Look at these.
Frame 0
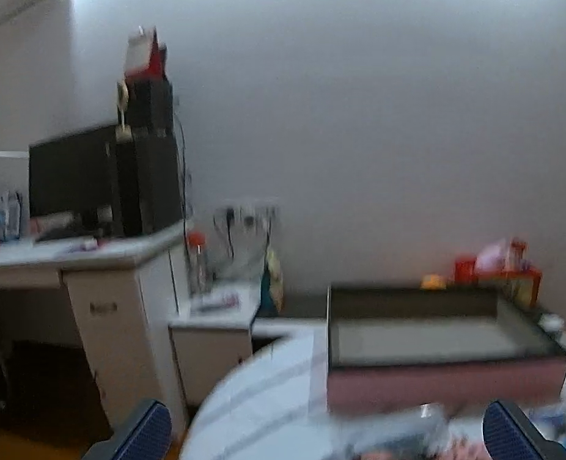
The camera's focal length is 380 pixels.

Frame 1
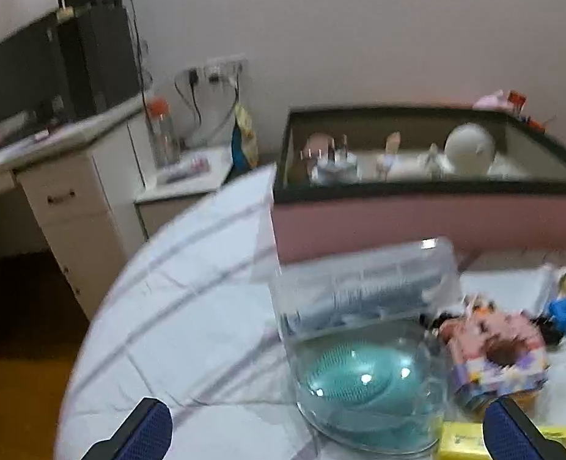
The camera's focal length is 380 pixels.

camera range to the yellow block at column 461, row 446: 0.12 m
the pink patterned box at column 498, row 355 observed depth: 0.15 m
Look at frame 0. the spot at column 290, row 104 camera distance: 1.46 m
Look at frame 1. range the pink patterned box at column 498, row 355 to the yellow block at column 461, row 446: 0.05 m
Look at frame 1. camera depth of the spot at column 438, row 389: 0.14 m
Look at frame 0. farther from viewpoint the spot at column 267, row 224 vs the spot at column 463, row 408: the spot at column 267, row 224
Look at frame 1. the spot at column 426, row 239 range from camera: 0.25 m
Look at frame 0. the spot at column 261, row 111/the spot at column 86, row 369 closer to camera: the spot at column 261, row 111
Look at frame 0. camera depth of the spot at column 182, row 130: 1.53 m
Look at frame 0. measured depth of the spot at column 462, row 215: 1.44 m
